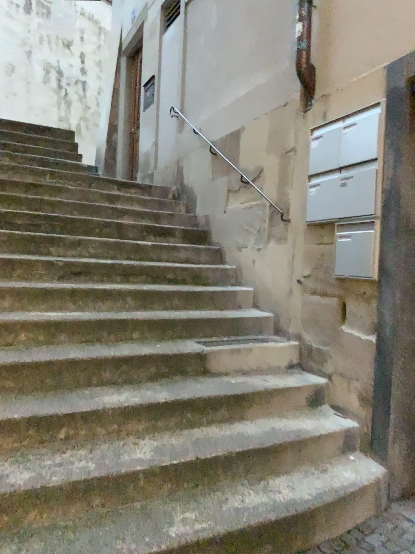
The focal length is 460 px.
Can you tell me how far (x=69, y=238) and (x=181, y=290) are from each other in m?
1.04

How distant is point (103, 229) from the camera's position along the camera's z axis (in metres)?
3.97

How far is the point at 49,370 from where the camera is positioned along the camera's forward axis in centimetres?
233

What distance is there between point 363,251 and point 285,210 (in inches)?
33.6

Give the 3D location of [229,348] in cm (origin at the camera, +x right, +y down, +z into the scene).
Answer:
(14, 47, 281)

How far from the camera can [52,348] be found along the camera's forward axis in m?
2.45

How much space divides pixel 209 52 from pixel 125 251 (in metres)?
2.35

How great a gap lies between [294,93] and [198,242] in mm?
1558

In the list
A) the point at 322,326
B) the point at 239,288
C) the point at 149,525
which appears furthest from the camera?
the point at 239,288

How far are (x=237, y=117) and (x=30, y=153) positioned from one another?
7.52 ft

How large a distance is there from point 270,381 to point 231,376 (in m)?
0.23

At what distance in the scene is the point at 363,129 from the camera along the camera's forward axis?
2564 mm

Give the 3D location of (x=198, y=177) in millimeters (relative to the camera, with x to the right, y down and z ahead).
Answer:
(-80, -950, 4703)

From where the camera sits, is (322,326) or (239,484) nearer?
(239,484)

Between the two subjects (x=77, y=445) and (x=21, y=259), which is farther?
(x=21, y=259)

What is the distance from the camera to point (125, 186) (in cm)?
497

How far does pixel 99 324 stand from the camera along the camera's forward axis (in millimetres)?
2758

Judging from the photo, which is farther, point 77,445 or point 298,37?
point 298,37

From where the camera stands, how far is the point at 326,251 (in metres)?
2.88

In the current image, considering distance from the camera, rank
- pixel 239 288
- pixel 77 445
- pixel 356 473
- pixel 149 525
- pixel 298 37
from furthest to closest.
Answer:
pixel 239 288, pixel 298 37, pixel 356 473, pixel 77 445, pixel 149 525

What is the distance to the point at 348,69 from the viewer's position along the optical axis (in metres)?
2.73

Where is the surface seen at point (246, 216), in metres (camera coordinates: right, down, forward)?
(0.33, -0.45, 3.81)

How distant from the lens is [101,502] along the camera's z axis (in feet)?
5.95
